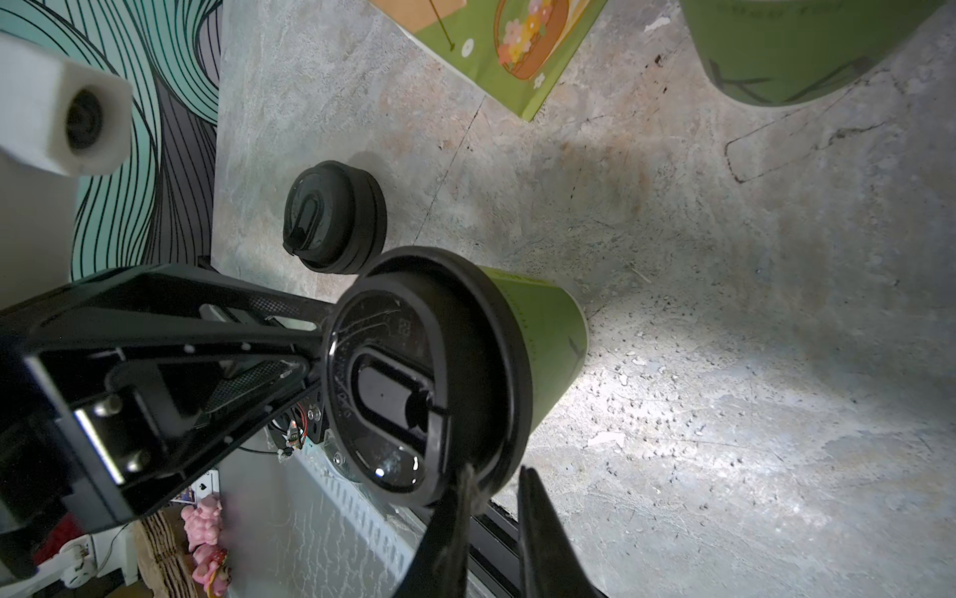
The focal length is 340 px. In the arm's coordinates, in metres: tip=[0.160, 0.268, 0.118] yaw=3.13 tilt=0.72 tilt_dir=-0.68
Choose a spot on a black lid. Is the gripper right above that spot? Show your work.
Black lid: pixel (426, 358)
Where the gripper would land: (498, 478)
Error right in the image ≈ -0.018 m
Error up in the image ≈ 0.033 m
Image right, in the arm's axes = (cos(yaw), sin(yaw)) = (cos(3.13), sin(3.13)) = (-1.000, 0.012)
Image up, in the arm's axes = (-sin(yaw), cos(yaw)) = (-0.012, -1.000)
Move = error right × image right + error up × image up = -0.018 × (-1.000, 0.012) + 0.033 × (-0.012, -1.000) = (0.018, -0.033) m
New position = tip + move = (0.160, 0.268) + (0.018, -0.033) = (0.178, 0.235) m
Length of the move = √(0.018² + (-0.033)²) = 0.038 m
Lined up (within 0.02 m)? 0.038 ≥ 0.02, so no
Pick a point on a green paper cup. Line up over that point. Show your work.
Green paper cup: pixel (781, 53)
Where the gripper would land: (498, 478)
Error right in the image ≈ 0.065 m
Error up in the image ≈ 0.116 m
Image right, in the arm's axes = (cos(yaw), sin(yaw)) = (cos(3.13), sin(3.13)) = (-1.000, 0.012)
Image up, in the arm's axes = (-sin(yaw), cos(yaw)) = (-0.012, -1.000)
Move = error right × image right + error up × image up = 0.065 × (-1.000, 0.012) + 0.116 × (-0.012, -1.000) = (-0.066, -0.115) m
New position = tip + move = (0.160, 0.268) + (-0.066, -0.115) = (0.094, 0.153) m
Length of the move = √((-0.066)² + (-0.115)²) = 0.133 m
Already lined up (within 0.02 m)? 0.133 ≥ 0.02, so no
